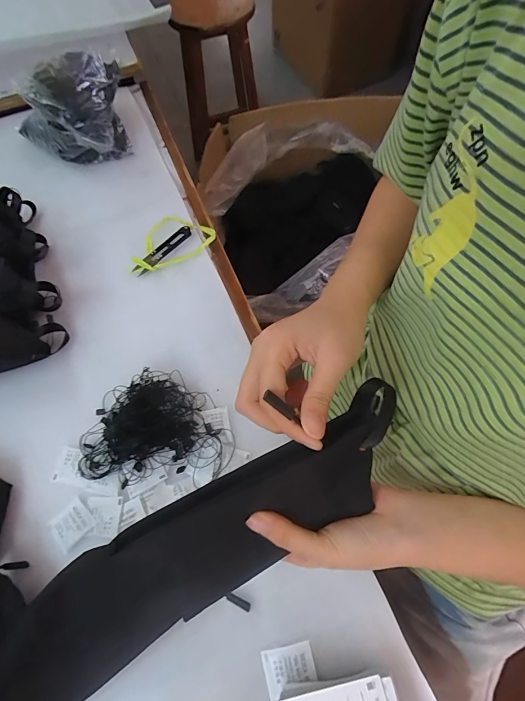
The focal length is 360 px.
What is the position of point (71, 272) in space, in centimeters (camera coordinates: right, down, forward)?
(-28.2, -11.4, 53.5)

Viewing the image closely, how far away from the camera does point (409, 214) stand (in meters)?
0.339

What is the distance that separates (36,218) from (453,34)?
57.6cm

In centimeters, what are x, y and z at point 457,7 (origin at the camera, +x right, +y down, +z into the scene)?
(11.0, -19.4, 21.6)

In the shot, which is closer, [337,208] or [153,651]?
[153,651]

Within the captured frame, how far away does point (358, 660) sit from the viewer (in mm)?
313

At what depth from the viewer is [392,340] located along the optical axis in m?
0.331

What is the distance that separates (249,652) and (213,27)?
155.4cm

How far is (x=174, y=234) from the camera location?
53.7 centimetres

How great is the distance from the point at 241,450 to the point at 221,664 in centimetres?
18.7

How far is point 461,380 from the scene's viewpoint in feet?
0.863

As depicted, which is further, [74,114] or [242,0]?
[242,0]

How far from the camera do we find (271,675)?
30.3cm

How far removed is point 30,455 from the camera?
0.408 meters

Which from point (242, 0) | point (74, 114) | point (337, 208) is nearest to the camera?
point (74, 114)

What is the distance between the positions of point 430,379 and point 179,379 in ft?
0.856

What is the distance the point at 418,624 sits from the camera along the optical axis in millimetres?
386

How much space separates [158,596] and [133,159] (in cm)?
63.9

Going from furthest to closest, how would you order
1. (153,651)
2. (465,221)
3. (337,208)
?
(337,208) → (153,651) → (465,221)

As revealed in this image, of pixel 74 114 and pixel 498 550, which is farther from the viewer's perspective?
pixel 74 114

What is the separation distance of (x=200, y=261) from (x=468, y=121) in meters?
0.365

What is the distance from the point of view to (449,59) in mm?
230

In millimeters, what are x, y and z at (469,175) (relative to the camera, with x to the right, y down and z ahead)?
(122, -103, 222)
